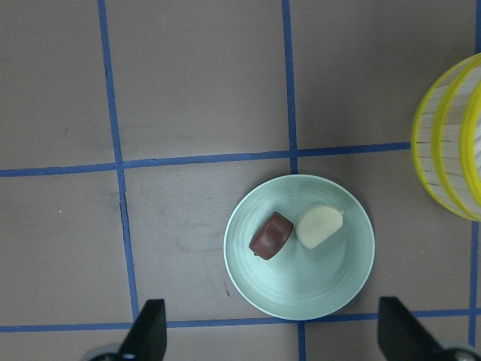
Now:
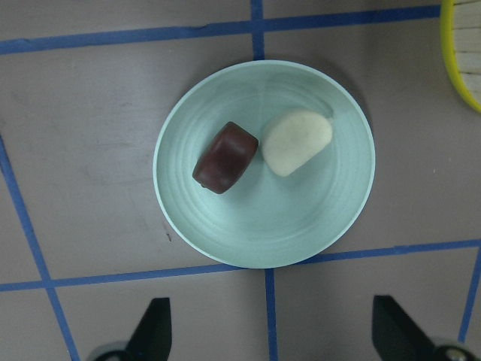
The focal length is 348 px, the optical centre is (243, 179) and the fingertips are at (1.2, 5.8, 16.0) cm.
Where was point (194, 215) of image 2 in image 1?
[247, 276]
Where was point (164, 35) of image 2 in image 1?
[236, 158]
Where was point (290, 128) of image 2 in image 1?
[314, 216]
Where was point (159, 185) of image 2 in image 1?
[226, 252]
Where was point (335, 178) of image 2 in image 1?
[347, 253]
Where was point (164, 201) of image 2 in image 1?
[228, 264]
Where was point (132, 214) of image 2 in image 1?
[204, 274]
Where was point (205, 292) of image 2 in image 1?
[252, 340]
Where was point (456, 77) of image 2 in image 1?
[426, 186]
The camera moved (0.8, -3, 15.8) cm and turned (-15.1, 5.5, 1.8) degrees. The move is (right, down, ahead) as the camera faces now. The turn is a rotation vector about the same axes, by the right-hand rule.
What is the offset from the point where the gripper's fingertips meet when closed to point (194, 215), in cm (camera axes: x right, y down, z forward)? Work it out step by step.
Match in image 1: (247, 276)
Lens distortion: small
With the camera's turn undone = (247, 276) rotated by (15.1, -5.5, -1.8) degrees = (215, 182)
Parallax in y = 182 - 215 = -33 px
Pixels from centre = 182 - 179 = 3 px
Depth = (focal length * move down - pixels from centre * move ahead) / parallax = (348 * (-3) - 3 * 15.8) / (-33) = (-1044 - 47.4) / (-33) = -1091.4 / (-33) = 33.1 cm
Right of the camera = (x - centre x) * depth / focal length = (194 - 243) * 33.1 / 348 = -4.7 cm
Down from the camera = (y - centre y) * depth / focal length = (215 - 179) * 33.1 / 348 = 3.4 cm
From the fingertips = (right, down, depth) - fingertips = (-4.7, 3.4, 33.1) - (1.2, 5.8, 16.0) = (-5.9, -2.4, 17.1) cm
Between the fingers? no
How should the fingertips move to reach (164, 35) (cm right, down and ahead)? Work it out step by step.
Match in image 1: (236, 158)
Lens distortion: small
With the camera's turn undone = (236, 158) rotated by (15.1, -5.5, -1.8) degrees = (199, 62)
Parallax in x = 199 - 164 = 35 px
Pixels from centre = 199 - 243 = -44 px
Depth = (focal length * move right - pixels from centre * move ahead) / parallax = (348 * 0.8 - (-44) * 15.8) / 35 = (278.4 - (-695.2)) / 35 = 973.6 / 35 = 27.8 cm
Right of the camera = (x - centre x) * depth / focal length = (164 - 243) * 27.8 / 348 = -6.3 cm
Down from the camera = (y - centre y) * depth / focal length = (35 - 179) * 27.8 / 348 = -11.5 cm
From the fingertips = (right, down, depth) - fingertips = (-6.3, -11.5, 27.8) - (1.2, 5.8, 16.0) = (-7.5, -17.3, 11.8) cm
Between the fingers? no
